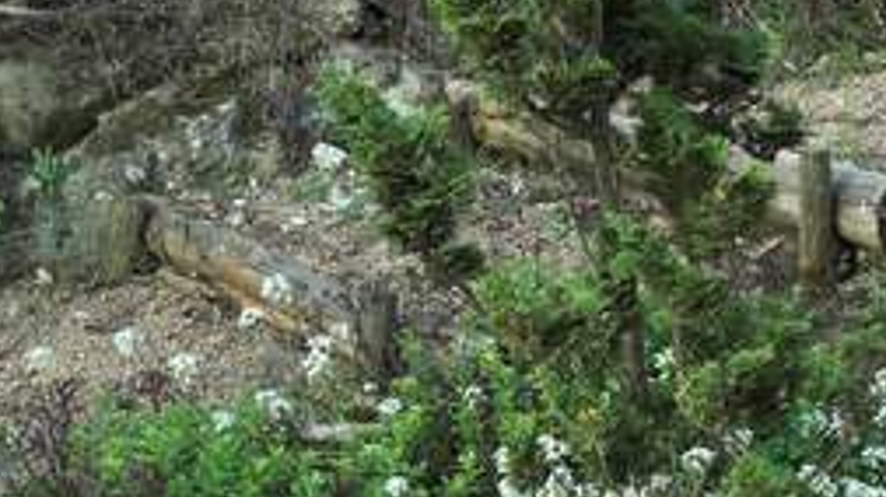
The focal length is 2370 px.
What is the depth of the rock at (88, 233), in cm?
685.9
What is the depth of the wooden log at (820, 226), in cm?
629.9
